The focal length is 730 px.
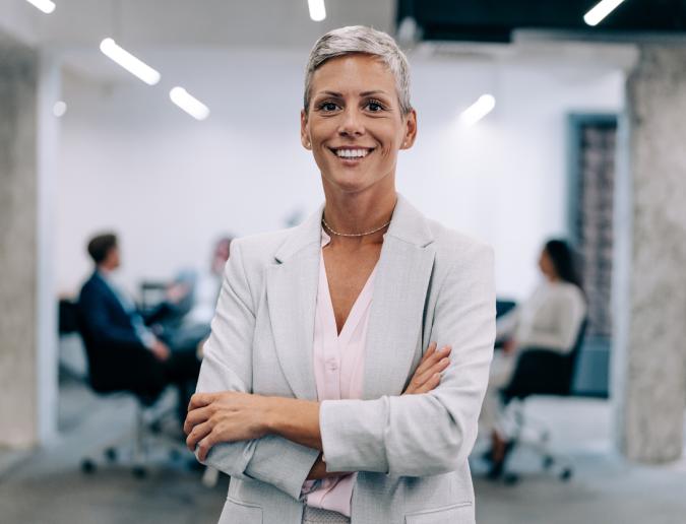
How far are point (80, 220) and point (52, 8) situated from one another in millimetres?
5646

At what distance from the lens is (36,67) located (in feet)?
16.7

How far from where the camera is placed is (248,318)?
1433 mm

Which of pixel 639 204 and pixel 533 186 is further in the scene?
pixel 533 186

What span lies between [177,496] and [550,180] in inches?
209

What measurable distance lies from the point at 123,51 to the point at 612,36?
2247 millimetres

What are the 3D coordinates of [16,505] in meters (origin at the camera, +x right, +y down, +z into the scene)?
(-1.84, 1.37, 4.12)

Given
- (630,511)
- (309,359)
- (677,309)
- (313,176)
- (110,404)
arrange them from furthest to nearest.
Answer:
(313,176) → (110,404) → (677,309) → (630,511) → (309,359)

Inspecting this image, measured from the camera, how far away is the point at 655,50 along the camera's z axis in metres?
5.08

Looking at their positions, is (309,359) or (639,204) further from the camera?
(639,204)

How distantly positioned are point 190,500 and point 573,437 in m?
3.19

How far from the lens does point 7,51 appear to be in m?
4.93

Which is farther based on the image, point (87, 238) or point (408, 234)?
point (87, 238)

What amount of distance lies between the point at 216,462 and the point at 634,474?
4289 millimetres

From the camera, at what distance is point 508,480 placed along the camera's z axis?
15.3 ft

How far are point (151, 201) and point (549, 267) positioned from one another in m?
5.09

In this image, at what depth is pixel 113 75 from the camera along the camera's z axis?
27.1 ft

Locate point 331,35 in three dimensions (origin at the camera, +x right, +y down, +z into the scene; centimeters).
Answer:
(-2, -41, 131)

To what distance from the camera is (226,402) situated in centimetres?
134

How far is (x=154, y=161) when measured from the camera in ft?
27.9

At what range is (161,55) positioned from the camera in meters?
4.84

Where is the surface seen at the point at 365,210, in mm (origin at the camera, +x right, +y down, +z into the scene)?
(43, -99, 1407)

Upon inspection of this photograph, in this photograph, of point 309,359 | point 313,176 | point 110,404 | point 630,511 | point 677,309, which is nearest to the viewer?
point 309,359
